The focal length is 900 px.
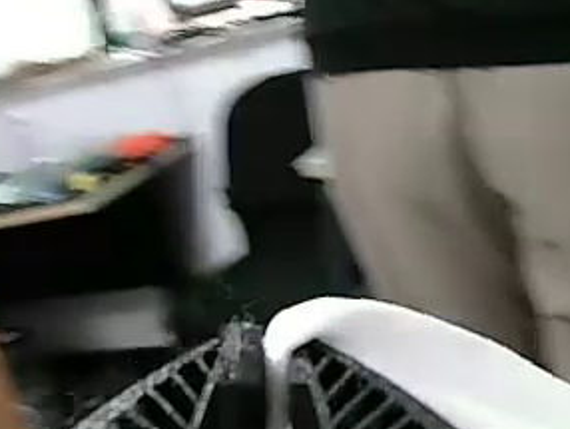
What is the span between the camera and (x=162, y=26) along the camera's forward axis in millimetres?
2506

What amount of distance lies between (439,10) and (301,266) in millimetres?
1464

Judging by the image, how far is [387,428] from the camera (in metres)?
0.109

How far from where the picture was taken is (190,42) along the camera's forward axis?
2.468 m

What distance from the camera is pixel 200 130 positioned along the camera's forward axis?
2.548 metres

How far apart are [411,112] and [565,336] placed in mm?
253

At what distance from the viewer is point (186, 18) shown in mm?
2469

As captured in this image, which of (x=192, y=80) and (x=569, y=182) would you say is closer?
(x=569, y=182)

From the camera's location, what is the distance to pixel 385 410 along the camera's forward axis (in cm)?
11.2

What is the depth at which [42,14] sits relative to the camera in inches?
106.99

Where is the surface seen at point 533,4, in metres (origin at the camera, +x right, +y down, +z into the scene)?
(0.209, -0.176, 0.756)

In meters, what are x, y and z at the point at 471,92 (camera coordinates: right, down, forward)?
(0.166, -0.108, 0.803)

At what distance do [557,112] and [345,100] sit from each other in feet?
0.693

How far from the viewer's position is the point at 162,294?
2510mm

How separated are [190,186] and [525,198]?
187.3 cm

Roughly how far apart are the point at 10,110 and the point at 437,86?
83.72 inches

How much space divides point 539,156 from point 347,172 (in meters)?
0.207

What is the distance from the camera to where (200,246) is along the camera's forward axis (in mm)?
2639

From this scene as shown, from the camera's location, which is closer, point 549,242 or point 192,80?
point 549,242

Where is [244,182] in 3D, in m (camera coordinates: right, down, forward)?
(-0.099, -0.078, 2.203)
